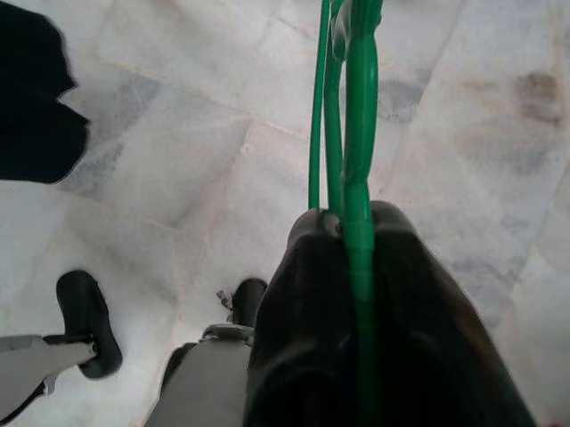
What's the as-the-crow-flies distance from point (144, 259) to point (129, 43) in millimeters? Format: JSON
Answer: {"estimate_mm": 384}
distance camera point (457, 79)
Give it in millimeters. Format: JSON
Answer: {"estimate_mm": 680}
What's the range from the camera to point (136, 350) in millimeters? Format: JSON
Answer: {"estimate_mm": 628}
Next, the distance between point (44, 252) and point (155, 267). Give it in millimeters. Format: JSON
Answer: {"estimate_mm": 191}
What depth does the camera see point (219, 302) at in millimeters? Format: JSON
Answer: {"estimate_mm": 639}
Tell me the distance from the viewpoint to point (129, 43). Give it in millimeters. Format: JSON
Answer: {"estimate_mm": 636}
